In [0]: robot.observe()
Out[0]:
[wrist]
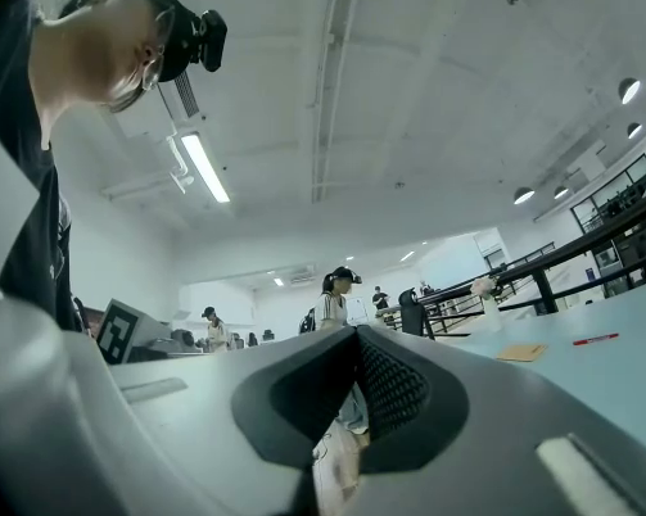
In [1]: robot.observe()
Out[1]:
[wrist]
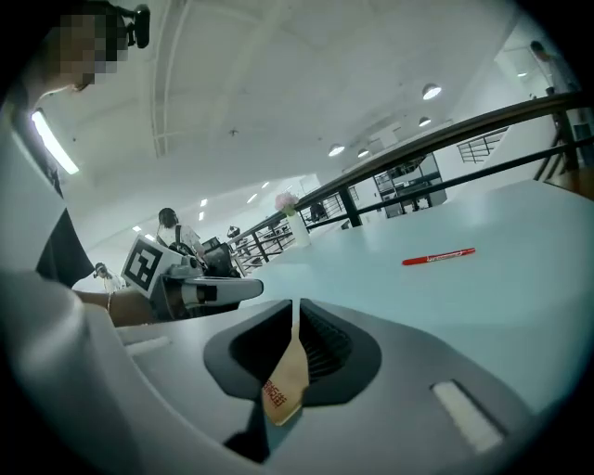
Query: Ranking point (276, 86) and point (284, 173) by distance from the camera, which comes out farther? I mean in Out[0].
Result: Point (284, 173).
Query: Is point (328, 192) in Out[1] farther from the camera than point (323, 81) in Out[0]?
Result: Nope.
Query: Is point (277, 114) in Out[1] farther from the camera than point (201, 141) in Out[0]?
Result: Yep.
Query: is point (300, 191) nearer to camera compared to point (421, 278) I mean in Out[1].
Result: Nope.
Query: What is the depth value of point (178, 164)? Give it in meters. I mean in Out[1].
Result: 2.50 m.
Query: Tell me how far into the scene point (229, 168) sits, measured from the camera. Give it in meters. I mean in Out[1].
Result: 3.28 m.
